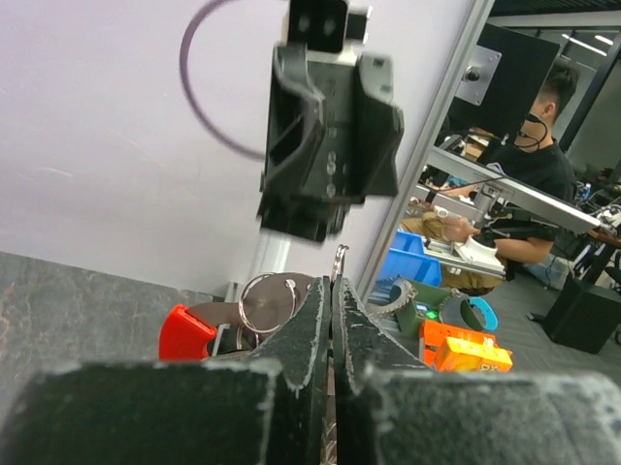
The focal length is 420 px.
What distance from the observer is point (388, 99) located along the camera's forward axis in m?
0.254

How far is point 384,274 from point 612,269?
3150 millimetres

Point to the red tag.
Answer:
(183, 332)

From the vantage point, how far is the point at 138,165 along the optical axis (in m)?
0.821

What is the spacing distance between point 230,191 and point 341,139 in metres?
0.609

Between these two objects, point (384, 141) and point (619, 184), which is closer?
point (384, 141)

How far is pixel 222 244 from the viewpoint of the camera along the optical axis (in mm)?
899

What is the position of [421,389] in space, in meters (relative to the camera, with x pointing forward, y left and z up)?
(0.031, -0.008, -0.012)

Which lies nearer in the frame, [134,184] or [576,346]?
[134,184]

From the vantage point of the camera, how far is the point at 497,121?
0.893m

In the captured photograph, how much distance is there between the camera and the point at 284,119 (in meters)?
0.260

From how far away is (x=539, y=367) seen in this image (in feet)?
8.128

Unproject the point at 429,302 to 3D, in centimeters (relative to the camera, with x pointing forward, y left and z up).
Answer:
(107.3, -31.0, -18.3)

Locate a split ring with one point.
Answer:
(267, 301)

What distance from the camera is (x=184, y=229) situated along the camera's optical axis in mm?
880

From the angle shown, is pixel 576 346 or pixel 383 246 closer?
pixel 383 246

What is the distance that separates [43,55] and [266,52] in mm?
375

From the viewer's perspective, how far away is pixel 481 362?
0.779 m

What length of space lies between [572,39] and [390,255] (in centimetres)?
519.5
